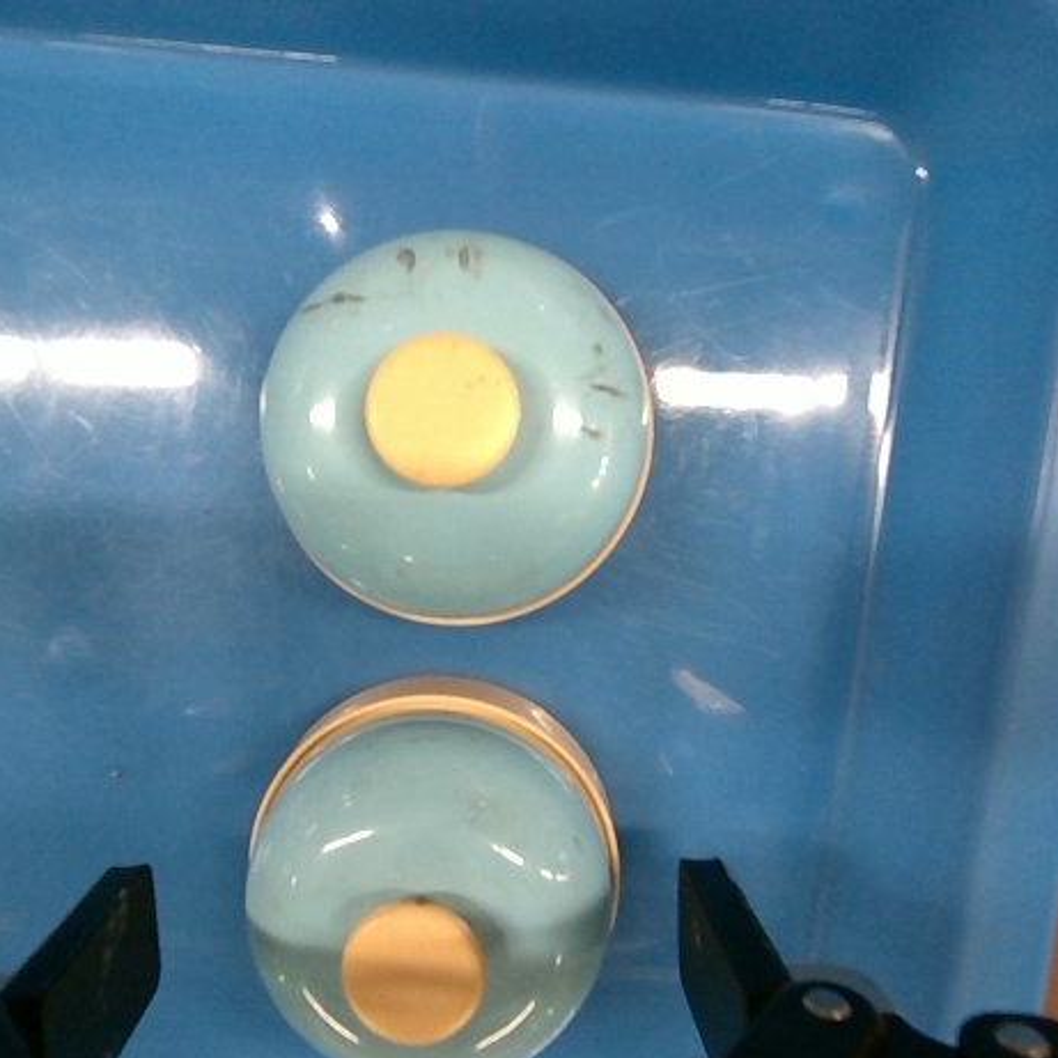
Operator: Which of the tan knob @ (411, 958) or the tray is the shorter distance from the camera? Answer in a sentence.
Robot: Between the tan knob @ (411, 958) and the tray, the one more in the foreground is the tan knob.
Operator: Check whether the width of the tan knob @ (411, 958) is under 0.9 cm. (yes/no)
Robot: no
